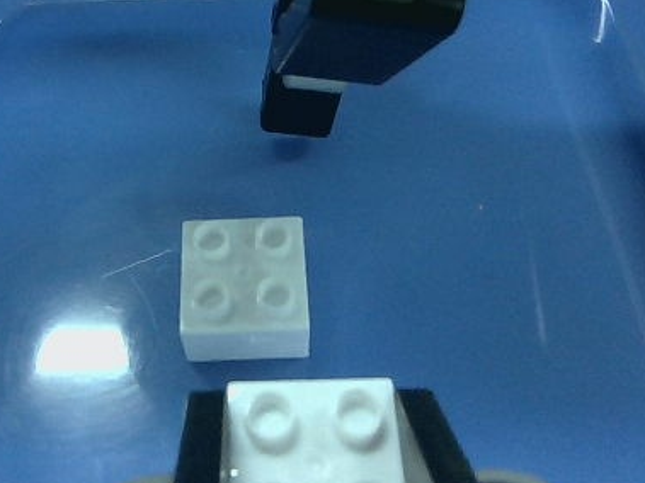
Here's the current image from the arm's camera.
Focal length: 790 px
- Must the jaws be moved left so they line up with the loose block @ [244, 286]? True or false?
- True
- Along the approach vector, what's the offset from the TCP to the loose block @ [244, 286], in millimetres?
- 40 mm
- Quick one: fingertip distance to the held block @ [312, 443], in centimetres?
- 2.3 cm
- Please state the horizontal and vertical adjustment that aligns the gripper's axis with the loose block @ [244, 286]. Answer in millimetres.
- Left 14 mm, up 20 mm
